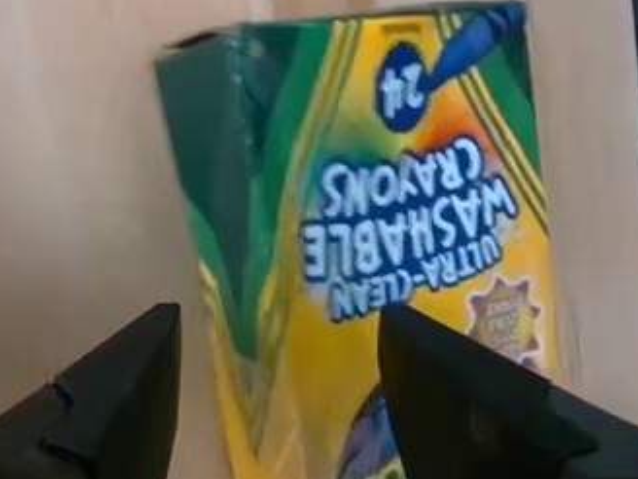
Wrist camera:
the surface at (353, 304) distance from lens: 11 centimetres.
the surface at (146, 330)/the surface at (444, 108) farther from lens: The surface at (444, 108).
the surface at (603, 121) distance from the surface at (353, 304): 13 centimetres.
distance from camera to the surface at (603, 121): 20 centimetres.
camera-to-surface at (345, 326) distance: 11 centimetres.
